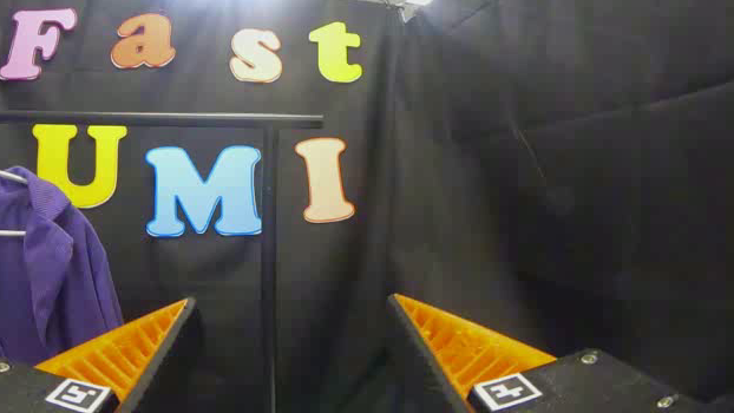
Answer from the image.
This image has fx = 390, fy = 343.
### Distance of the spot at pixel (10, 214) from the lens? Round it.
about 13 inches

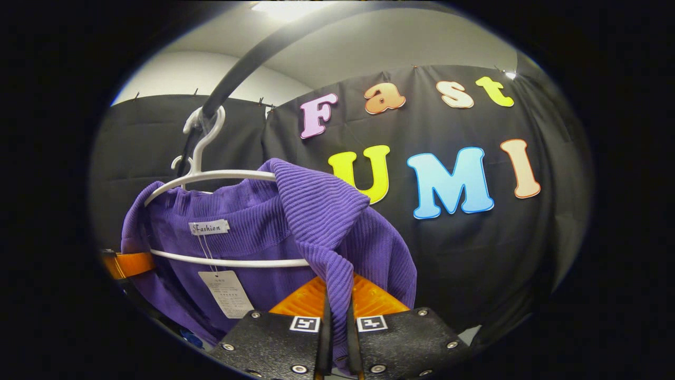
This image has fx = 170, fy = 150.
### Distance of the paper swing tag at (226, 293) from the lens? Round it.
about 5 inches

